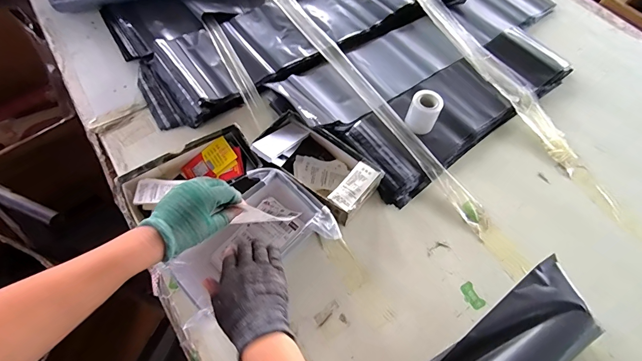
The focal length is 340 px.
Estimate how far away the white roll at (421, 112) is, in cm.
63.9
